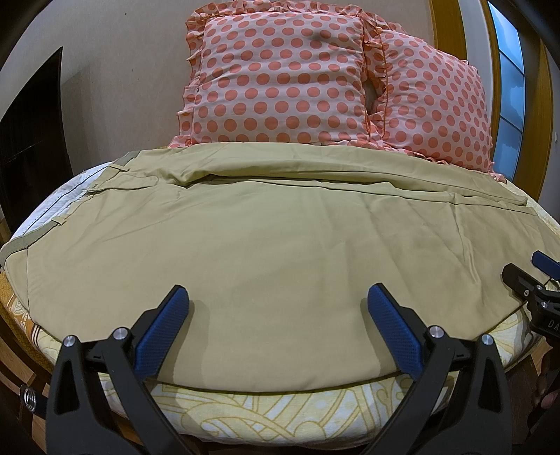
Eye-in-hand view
(1) what depth is pixel [308, 358] at
A: 43 millimeters B: 84 millimeters
Solution: B
(2) what depth is pixel [301, 80] at
A: 385 millimeters B: 640 millimeters
Solution: A
(3) what depth is pixel [198, 85] at
A: 41 millimeters B: 89 millimeters C: 410 millimeters D: 191 millimeters
Solution: C
(4) what depth is pixel [139, 210] at
A: 41 millimeters B: 196 millimeters C: 89 millimeters D: 430 millimeters
Solution: B
(5) what depth is pixel [375, 369] at
A: 156 millimeters B: 76 millimeters C: 37 millimeters
Solution: B
